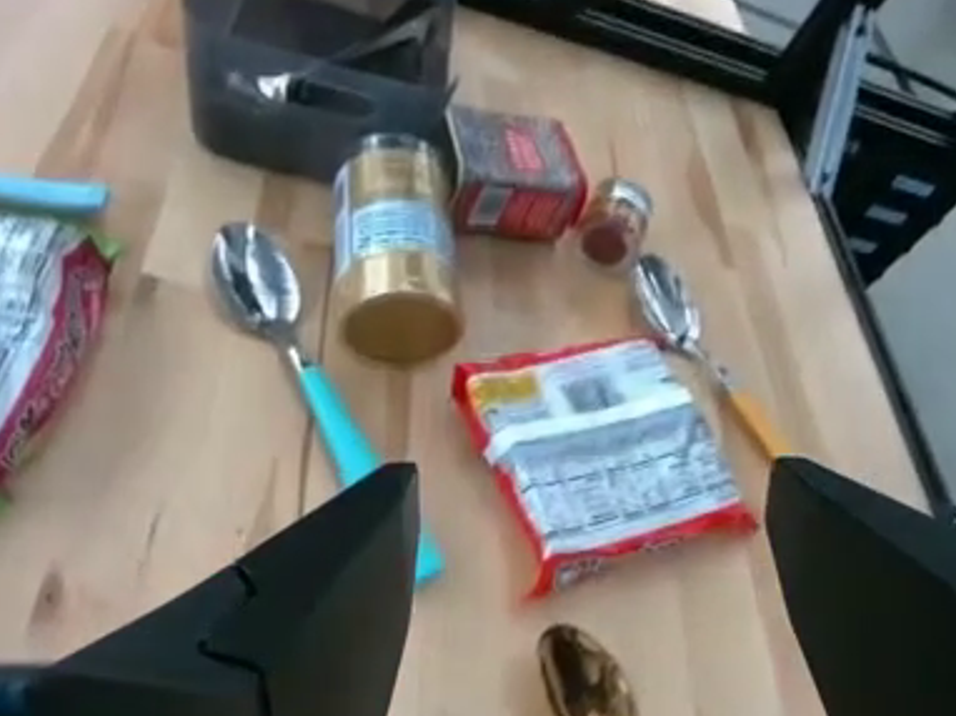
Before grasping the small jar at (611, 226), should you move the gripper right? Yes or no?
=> Yes
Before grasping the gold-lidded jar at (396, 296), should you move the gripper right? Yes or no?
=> No
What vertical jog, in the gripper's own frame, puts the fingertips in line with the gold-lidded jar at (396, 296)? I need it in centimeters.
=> 4.5 down
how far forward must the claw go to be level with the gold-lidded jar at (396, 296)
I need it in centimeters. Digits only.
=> 24.8
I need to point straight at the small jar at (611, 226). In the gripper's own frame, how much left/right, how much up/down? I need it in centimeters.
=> 4.1 right and 4.0 down
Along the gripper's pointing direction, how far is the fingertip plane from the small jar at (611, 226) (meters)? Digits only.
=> 0.382
